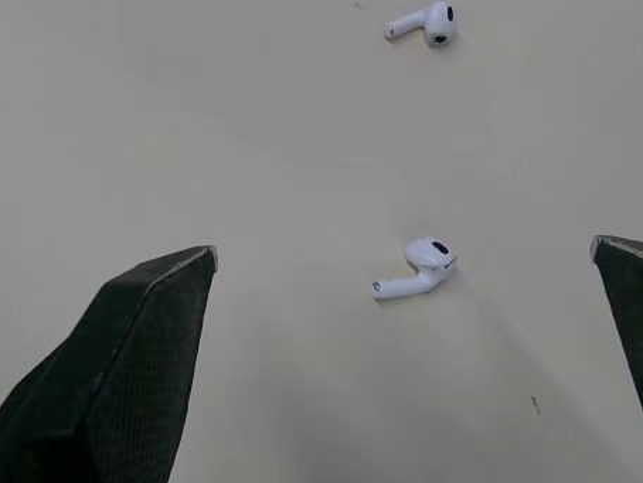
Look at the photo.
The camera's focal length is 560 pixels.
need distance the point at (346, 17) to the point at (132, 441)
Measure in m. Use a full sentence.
Measured point to point, the point at (346, 17) and the point at (132, 441) are 0.200 meters apart.
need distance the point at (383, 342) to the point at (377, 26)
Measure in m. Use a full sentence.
Measured point to point, the point at (383, 342) and the point at (377, 26) are 0.133 meters apart.
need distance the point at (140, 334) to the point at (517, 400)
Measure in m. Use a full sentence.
Measured point to point, the point at (140, 334) and the point at (517, 400) are 0.136 meters apart.
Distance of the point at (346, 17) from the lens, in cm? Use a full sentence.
From the lens, the point at (346, 17) is about 22.8 centimeters away.
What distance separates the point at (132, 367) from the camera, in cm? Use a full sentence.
The depth of the point at (132, 367) is 7.0 centimeters.
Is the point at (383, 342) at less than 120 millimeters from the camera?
No.
